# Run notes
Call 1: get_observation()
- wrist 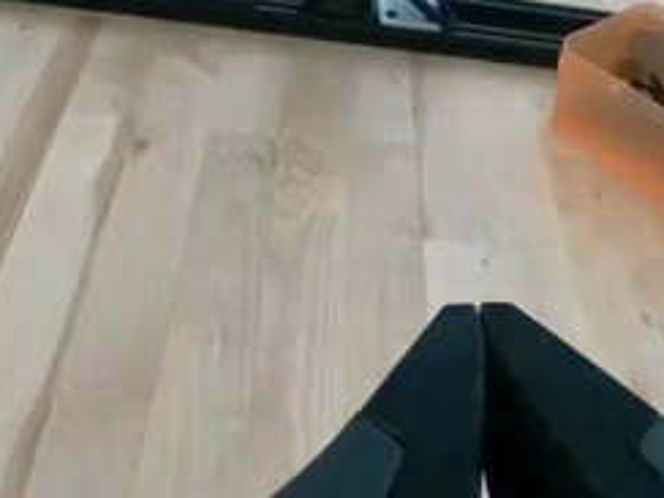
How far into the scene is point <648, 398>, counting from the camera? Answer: ~47.5 cm
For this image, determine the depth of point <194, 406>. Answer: ~43.9 cm
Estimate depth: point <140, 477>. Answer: ~41.0 cm
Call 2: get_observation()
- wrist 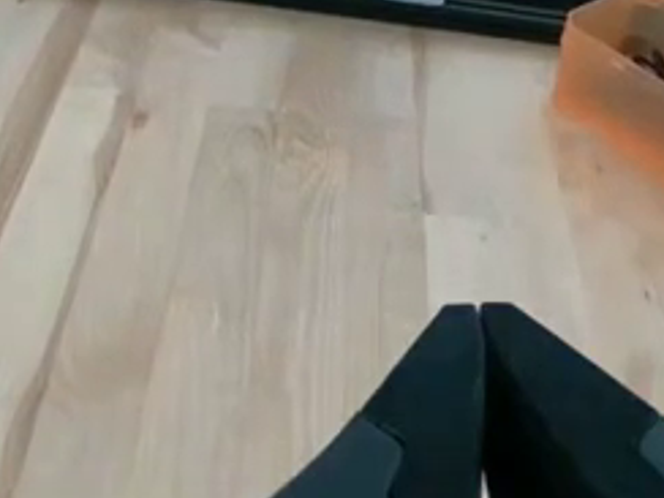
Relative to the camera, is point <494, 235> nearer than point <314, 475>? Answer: no
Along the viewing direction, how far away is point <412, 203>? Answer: ~54.3 cm
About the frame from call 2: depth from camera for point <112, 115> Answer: ~56.1 cm
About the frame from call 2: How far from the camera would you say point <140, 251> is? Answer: ~48.7 cm
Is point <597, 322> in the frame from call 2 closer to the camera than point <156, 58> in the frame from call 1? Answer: yes
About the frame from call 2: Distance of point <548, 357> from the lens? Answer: ~8.7 cm
